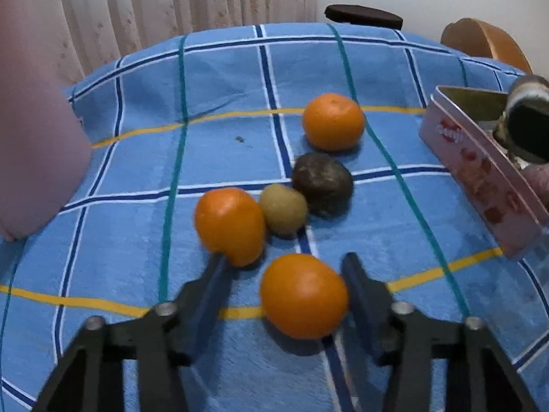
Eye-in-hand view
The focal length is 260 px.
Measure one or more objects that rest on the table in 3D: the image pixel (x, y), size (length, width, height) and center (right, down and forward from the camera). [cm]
1. small tan round fruit: [284, 209]; [2.4, 2.2, 2.0]; [0.5, 0.5, 14.0] cm
2. dark brown round fruit: [327, 186]; [3.4, 3.0, 2.4]; [2.7, -1.0, 14.8] cm

